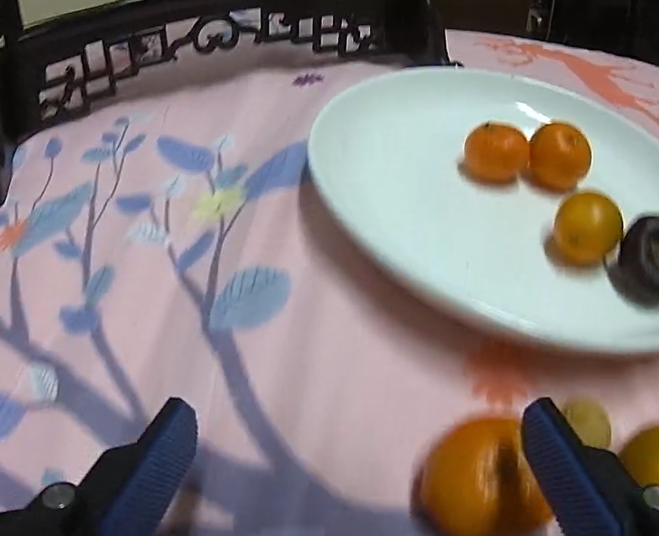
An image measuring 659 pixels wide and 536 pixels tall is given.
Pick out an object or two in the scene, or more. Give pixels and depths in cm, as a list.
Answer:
- dark purple fruit (657,253): 18.3 cm
- yellower orange (586,227): 19.4 cm
- white plate (403,219): 23.2 cm
- pink tablecloth (131,265): 21.5 cm
- dark carved screen (199,45): 33.1 cm
- large orange (479,484): 11.6 cm

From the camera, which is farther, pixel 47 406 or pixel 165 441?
pixel 47 406

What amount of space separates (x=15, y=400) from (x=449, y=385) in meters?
0.182

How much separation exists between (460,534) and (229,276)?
14.5 centimetres

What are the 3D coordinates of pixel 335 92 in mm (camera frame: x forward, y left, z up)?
(353, -4, 139)

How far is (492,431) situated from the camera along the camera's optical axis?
12.6cm

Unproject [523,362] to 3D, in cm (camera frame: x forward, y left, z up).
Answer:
(17.9, -8.0, -3.9)

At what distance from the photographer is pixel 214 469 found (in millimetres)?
146

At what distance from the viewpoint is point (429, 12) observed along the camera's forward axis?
349 mm

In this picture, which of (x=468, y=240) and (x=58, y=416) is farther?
(x=468, y=240)

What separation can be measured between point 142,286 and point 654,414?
238mm

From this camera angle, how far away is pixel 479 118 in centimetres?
30.9

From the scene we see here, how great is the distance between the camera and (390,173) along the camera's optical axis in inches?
10.18

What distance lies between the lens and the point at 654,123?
367 millimetres

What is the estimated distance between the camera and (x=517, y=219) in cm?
23.8

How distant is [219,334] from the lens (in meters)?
0.186

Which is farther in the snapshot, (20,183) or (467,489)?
(20,183)

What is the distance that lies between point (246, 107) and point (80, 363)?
229 mm
